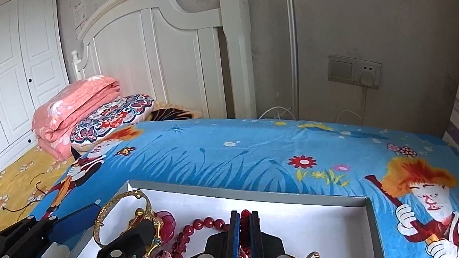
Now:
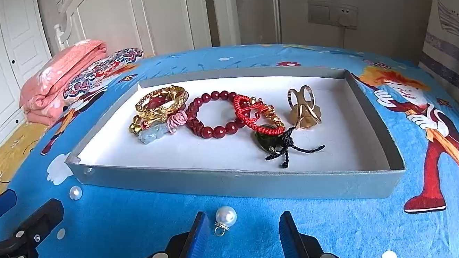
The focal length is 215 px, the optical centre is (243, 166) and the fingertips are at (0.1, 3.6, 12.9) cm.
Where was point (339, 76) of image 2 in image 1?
[358, 204]
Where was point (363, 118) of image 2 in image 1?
out of view
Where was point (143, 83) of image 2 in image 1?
[133, 181]
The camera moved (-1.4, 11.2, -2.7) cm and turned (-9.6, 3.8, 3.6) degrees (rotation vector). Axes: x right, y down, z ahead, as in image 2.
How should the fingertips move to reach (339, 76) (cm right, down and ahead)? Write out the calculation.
In image 1: (358, 204)
Lens distortion: too large to triangulate
Depth by eye ≈ 23.4 cm
Right of the camera ≈ 12.1 cm
Down from the camera ≈ -11.4 cm
Offset = (right, down, depth) - fingertips = (12.1, -11.4, 23.4) - (0.1, 3.6, 12.9) = (12.0, -15.0, 10.5) cm
Between the fingers? no
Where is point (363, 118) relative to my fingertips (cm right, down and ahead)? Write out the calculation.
In image 1: out of view, so can't triangulate
Depth by eye ≈ 18.7 cm
Right of the camera ≈ 12.0 cm
Down from the camera ≈ -4.8 cm
Offset = (right, down, depth) - fingertips = (12.0, -4.8, 18.7) - (0.1, 3.6, 12.9) = (11.9, -8.4, 5.8) cm
Between the fingers? no
